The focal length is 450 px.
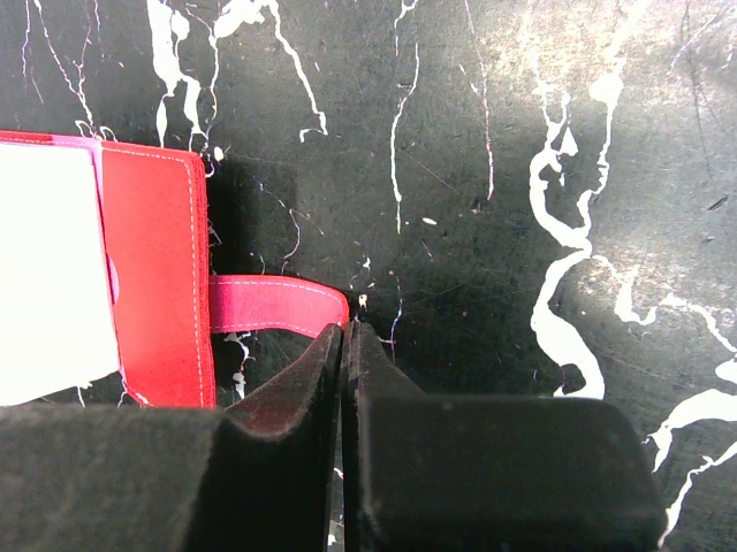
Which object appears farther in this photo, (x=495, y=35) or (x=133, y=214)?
(x=133, y=214)

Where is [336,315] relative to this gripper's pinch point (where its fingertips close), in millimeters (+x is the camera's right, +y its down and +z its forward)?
(-3, -5, 7)

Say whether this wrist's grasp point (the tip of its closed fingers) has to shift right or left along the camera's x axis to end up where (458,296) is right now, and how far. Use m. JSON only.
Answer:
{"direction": "right", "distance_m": 0.036}

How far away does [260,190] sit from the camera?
0.517 feet

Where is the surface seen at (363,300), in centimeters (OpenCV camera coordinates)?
(-0.2, 0.7, 15.5)

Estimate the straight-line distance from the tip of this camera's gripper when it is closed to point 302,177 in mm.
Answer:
53

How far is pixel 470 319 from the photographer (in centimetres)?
14.3

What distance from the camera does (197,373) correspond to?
160 millimetres

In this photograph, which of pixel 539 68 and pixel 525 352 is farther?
pixel 525 352

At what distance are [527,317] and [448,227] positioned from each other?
36mm

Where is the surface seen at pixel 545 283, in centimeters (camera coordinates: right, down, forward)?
(5.1, 0.1, 13.1)

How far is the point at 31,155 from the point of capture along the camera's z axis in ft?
0.513

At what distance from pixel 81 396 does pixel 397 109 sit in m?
0.217

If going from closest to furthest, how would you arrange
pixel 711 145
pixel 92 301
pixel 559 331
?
pixel 711 145 < pixel 559 331 < pixel 92 301

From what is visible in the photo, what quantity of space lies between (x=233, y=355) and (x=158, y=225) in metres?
0.061

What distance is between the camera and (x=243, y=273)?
171mm

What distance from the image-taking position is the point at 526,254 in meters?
0.131

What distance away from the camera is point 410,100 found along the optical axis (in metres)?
0.131

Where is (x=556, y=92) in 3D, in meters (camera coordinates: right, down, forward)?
(0.049, -0.049, 0.117)

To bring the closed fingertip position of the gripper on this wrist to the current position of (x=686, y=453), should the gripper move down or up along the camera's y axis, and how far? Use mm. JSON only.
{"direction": "down", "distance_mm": 33}

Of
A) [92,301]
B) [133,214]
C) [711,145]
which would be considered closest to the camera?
[711,145]

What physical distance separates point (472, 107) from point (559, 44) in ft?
0.084

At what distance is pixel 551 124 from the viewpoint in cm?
11.9

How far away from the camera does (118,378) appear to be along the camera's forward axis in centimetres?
21.7

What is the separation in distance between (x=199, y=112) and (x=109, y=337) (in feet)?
0.332

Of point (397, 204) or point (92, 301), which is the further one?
point (92, 301)

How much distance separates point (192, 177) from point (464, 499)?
0.427 feet
